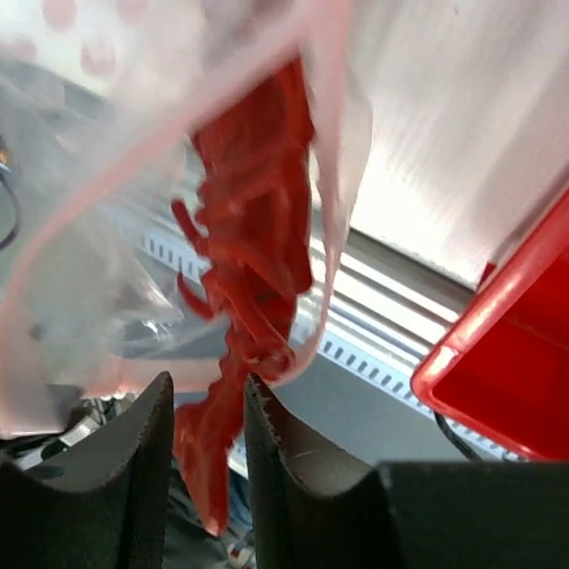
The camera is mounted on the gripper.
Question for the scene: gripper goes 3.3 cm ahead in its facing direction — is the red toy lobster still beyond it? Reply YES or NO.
YES
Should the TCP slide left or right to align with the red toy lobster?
Right
